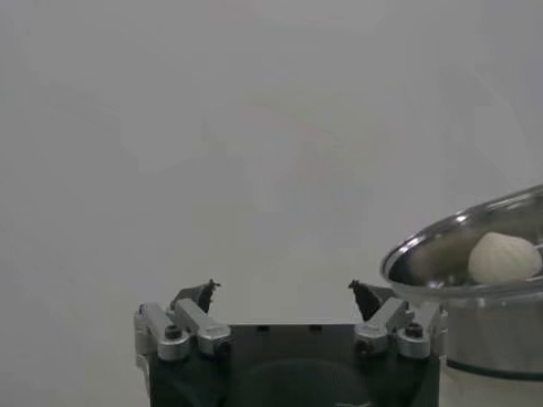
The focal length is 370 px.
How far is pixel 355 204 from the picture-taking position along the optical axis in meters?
0.65

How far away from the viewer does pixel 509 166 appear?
67.7 centimetres

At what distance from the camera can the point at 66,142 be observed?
58.4 cm

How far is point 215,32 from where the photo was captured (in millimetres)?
620

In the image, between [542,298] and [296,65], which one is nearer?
[542,298]

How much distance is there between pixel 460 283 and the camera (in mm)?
459

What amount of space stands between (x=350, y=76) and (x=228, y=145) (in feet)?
0.81

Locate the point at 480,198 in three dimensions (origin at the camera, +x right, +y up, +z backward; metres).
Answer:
(0.384, 0.009, -0.673)

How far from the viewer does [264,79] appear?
63.0 centimetres

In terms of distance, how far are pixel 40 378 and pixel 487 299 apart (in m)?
0.66

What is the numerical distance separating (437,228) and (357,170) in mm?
210

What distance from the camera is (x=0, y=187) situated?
1.864 ft

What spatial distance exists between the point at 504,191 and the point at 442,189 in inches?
4.73

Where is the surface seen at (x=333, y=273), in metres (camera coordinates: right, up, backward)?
(0.109, -0.124, -0.646)

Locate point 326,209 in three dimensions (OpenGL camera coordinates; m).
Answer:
(0.097, -0.011, -0.644)

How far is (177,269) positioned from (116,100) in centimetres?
29.9

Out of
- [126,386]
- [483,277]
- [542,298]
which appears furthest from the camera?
[126,386]

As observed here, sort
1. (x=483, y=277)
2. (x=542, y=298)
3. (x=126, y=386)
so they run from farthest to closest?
1. (x=126, y=386)
2. (x=483, y=277)
3. (x=542, y=298)

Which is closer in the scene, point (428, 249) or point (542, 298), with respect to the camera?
point (542, 298)

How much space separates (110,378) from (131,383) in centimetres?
3.5

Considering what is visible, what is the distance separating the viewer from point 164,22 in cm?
60.8

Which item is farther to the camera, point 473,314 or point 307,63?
point 307,63

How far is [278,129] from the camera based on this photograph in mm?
633
